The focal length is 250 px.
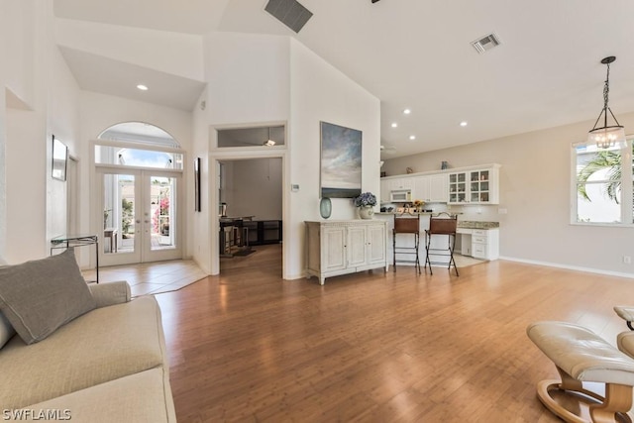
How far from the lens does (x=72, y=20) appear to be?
3.49 m

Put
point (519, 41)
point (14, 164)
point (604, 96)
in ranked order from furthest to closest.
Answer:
point (604, 96) → point (519, 41) → point (14, 164)

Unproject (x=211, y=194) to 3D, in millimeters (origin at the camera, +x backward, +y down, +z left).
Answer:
(-4398, -302, 1889)

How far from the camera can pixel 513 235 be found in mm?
5934

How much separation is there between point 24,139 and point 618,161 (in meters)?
9.23

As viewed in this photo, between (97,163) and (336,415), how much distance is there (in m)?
5.94

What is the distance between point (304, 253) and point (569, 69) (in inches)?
194

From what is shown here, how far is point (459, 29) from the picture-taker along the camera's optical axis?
10.9 ft

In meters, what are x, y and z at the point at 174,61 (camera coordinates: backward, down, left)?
(-4.06, -2.47, 2.35)

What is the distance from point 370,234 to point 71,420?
161 inches

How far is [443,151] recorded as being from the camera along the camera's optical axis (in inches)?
293

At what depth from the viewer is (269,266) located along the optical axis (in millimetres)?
5082

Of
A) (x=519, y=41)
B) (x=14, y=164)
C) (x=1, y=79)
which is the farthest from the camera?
(x=519, y=41)

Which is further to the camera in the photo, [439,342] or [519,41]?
[519,41]

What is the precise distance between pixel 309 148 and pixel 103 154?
4.18 m

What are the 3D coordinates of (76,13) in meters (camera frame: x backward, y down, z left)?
(-3.43, -2.77, 3.35)

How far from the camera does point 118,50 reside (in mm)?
3723

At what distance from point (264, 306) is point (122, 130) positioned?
494cm

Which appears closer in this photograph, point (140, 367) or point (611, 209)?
point (140, 367)

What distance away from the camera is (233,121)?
166 inches

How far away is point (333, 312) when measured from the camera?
2.86 m

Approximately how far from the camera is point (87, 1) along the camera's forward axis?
10.8 feet
